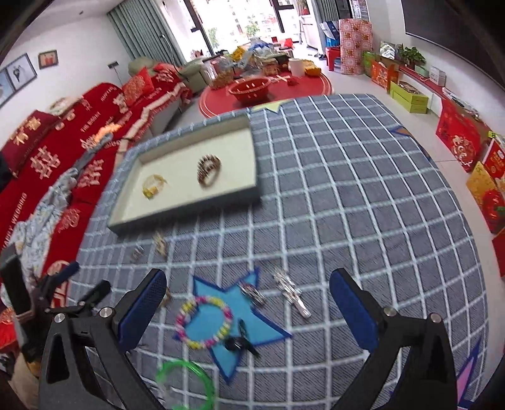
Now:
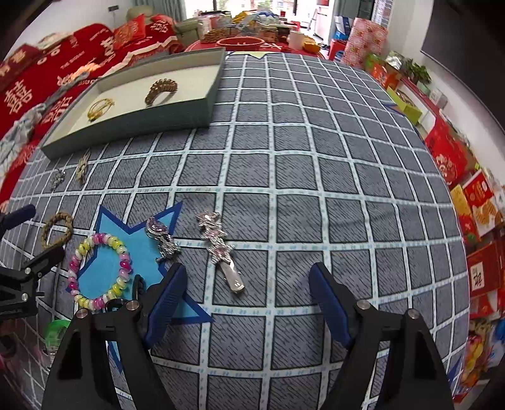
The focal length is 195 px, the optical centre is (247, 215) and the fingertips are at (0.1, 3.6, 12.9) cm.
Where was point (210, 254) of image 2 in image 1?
[285, 297]
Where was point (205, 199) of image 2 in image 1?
[274, 261]
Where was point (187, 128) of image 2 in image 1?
[243, 204]
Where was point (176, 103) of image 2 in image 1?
[234, 192]
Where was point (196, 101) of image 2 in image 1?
[249, 189]
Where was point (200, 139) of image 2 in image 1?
[258, 214]
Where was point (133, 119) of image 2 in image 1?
[199, 205]
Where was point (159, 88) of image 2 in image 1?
[206, 168]
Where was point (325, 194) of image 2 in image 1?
[353, 241]
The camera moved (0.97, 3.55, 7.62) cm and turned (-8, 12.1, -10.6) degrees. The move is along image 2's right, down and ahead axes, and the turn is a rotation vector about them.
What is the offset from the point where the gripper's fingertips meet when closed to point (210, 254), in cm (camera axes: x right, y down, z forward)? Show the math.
In image 1: (285, 297)
Lens distortion: too large to triangulate
Depth ≈ 12.7 cm
Right of the camera = (x - centre x) * depth / focal length = (210 - 247) * 12.7 / 195 = -2.4 cm
Down from the camera = (y - centre y) * depth / focal length = (254 - 215) * 12.7 / 195 = 2.5 cm
Offset = (right, down, depth) - fingertips = (-2.4, 2.5, 12.7) - (0.1, 3.6, 12.9) = (-2.5, -1.1, -0.2) cm
Between the fingers? maybe
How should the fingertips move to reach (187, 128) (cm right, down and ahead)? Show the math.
In image 1: (243, 204)
Lens distortion: too large to triangulate
Depth ≈ 18.5 cm
Right of the camera ≈ -6.4 cm
Down from the camera ≈ -9.2 cm
Offset = (right, down, depth) - fingertips = (-6.4, -9.2, 18.5) - (0.1, 3.6, 12.9) = (-6.5, -12.8, 5.6) cm
Between the fingers? no
